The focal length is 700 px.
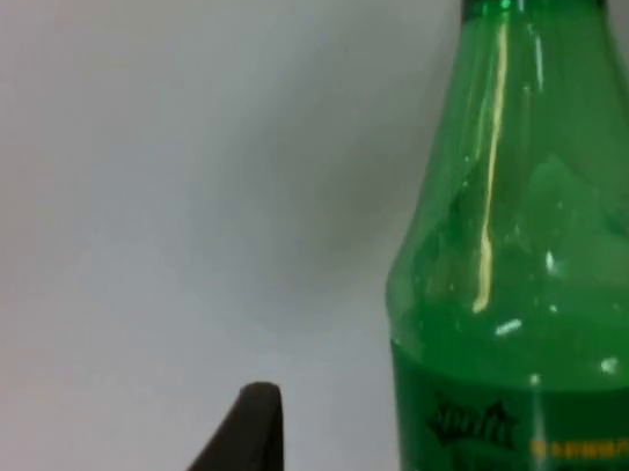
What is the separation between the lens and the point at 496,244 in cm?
12.3

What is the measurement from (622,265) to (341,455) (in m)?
0.09

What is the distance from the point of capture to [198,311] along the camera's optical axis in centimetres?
17.9

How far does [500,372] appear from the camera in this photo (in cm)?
12.0

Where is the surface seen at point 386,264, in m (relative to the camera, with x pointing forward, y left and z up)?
(0.174, -0.018, -0.007)

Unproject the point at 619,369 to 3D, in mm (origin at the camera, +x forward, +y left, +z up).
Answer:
(116, -50, -22)

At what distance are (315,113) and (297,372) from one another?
0.213 ft

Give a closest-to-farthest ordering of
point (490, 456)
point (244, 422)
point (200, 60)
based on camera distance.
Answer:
point (244, 422) → point (490, 456) → point (200, 60)

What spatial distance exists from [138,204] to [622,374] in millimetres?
115

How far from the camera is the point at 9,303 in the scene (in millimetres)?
182

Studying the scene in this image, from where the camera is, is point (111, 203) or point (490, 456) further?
point (111, 203)

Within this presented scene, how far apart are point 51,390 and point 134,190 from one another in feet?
0.19

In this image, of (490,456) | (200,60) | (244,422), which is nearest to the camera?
(244,422)

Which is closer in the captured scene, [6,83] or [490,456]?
[490,456]

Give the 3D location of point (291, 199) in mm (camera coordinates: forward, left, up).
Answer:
(173, 6, 9)

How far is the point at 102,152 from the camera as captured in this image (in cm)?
17.4

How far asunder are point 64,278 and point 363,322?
0.251ft

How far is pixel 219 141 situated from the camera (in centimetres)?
17.2

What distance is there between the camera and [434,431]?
128mm

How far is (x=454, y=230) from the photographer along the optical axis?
5.07 inches

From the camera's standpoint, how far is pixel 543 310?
11.8 centimetres

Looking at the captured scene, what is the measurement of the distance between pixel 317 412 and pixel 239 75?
0.09 m

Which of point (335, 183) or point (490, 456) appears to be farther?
point (335, 183)
